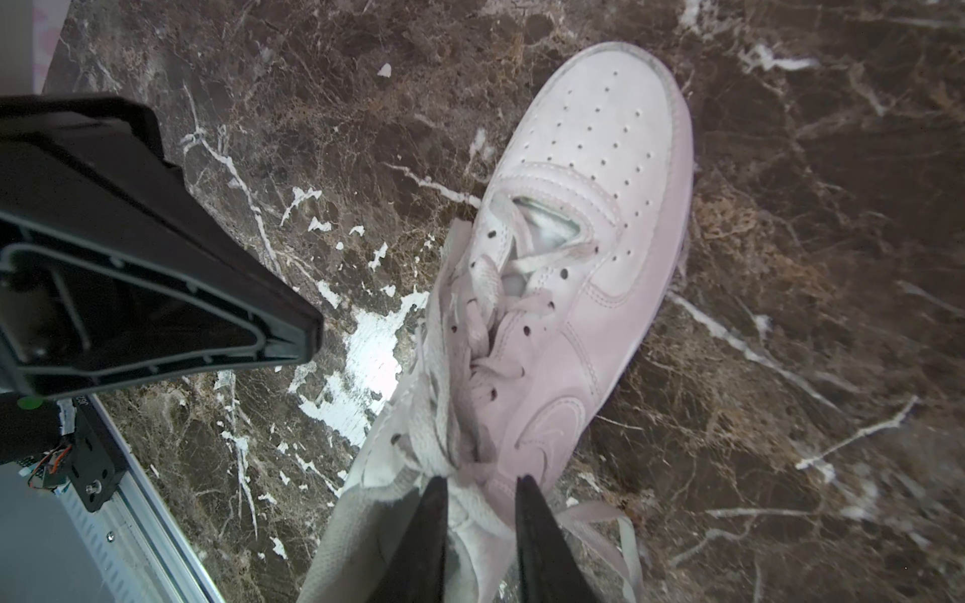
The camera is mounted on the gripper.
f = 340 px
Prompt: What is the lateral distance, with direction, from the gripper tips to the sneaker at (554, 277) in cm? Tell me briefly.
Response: Estimate: 3.0 cm right.

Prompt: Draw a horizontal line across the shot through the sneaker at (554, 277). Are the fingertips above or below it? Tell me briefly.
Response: In the shot, the fingertips are below the sneaker at (554, 277).

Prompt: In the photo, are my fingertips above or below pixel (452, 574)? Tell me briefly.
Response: The fingertips appear above pixel (452, 574) in the photo.

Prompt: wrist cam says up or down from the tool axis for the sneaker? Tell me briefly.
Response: Needs to go up.

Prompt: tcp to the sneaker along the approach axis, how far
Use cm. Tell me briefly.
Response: Around 5.9 cm to go.

